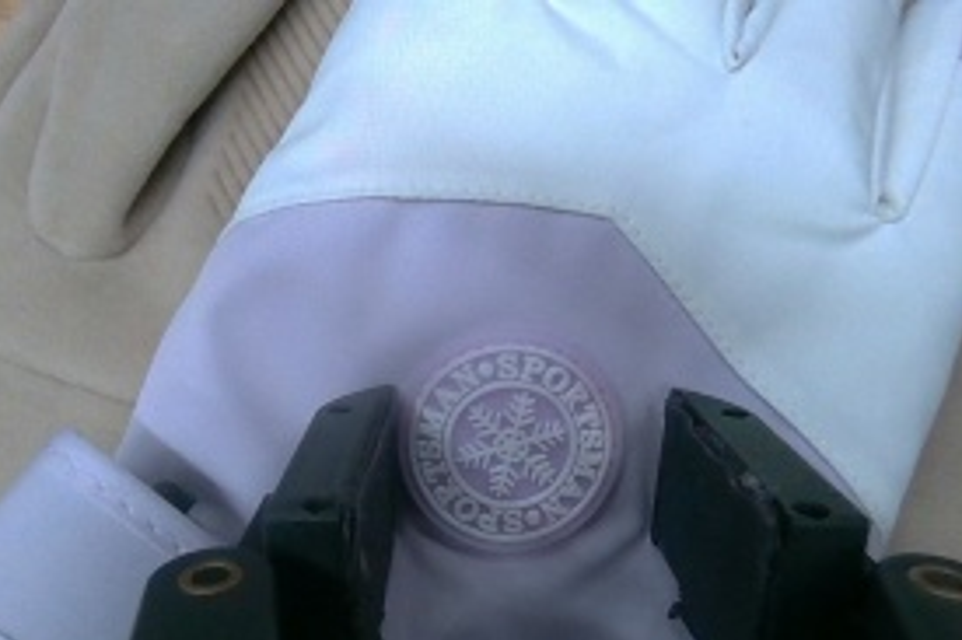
### More than 0.064 metres wide: is that true of the round snowflake emblem?
nope

### How far away from the viewer does the round snowflake emblem sit? Reply in plain English.
Depth: 0.098 metres.

